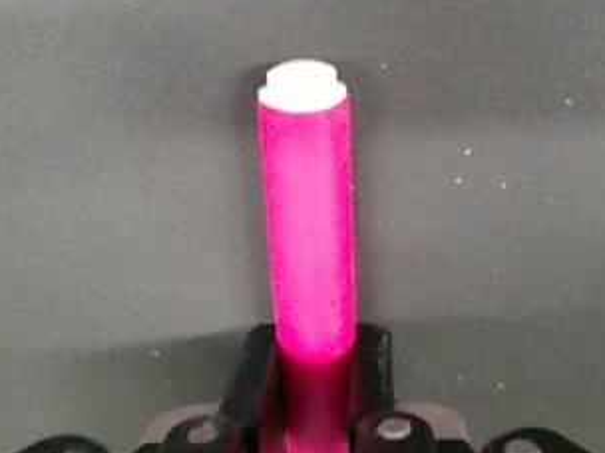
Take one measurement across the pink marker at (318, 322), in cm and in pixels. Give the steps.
Actual size ~ 1.5 cm
Edges: (274, 325), (356, 320)
Apparent size = sqrt((356 - 274)**2 + (325 - 320)**2) = 82 px
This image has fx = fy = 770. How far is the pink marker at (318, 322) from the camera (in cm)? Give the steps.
Distance = focal length * actual size / apparent size = 770 * 1.5 / 82 = 14.1 cm
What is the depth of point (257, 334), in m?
0.159
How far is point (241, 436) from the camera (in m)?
0.119
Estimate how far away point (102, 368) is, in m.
0.160
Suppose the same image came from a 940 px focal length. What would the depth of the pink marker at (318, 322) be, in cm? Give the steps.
Distance = focal length * actual size / apparent size = 940 * 1.5 / 82 = 17.2 cm
